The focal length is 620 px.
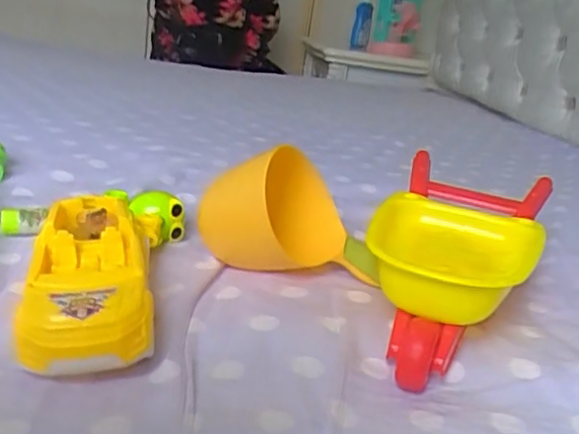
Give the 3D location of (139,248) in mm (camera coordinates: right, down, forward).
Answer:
(-117, 24, 490)

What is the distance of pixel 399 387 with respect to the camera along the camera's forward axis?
1.482ft

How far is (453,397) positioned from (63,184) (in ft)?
1.511

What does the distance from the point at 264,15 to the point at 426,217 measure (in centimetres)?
163.4

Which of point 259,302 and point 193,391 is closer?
point 193,391

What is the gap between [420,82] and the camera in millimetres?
1869

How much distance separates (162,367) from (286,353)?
0.090m

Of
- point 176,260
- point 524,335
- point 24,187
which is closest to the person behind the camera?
point 524,335

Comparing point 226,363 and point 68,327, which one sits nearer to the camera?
point 68,327

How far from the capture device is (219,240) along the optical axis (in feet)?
1.866

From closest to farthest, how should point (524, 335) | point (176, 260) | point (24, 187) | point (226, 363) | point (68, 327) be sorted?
point (68, 327) → point (226, 363) → point (524, 335) → point (176, 260) → point (24, 187)

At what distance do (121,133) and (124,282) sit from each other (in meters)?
0.520

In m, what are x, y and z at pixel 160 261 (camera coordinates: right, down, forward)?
(-0.120, 0.042, 0.580)

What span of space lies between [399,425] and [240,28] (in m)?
1.792

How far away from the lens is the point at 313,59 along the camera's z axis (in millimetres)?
2280

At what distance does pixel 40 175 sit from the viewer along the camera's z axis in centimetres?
67.9

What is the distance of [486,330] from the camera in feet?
1.730

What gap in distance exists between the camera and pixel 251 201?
1.699 feet

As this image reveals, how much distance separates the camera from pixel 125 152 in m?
0.816

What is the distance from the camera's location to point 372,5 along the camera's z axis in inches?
78.46

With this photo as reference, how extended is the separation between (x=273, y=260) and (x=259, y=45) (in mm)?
1753

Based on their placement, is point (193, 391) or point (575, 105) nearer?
point (193, 391)

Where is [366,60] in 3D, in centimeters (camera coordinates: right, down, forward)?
(23.4, -47.6, 190.4)
